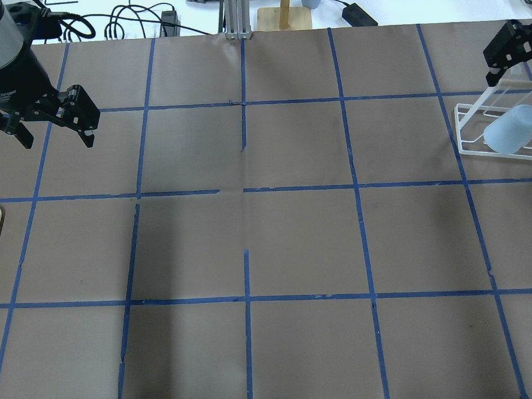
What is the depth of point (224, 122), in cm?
96.4
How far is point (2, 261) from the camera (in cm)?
84.7
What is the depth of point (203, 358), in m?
0.746
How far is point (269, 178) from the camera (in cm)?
89.5
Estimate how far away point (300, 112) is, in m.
0.958
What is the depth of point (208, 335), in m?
0.761
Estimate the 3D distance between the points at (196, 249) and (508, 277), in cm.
62.4
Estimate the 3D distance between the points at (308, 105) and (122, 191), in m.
0.491
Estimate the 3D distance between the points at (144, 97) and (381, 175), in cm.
60.7
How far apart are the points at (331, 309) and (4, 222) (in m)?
0.732
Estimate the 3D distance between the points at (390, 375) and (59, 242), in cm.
71.7
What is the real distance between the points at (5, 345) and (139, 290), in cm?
27.6
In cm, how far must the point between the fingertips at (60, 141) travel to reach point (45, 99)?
10.6
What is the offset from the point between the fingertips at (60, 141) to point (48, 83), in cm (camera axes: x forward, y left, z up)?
-10.3, -3.1, 5.7
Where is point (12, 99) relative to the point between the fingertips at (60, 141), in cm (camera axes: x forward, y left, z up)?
-13.2, -0.4, 3.0
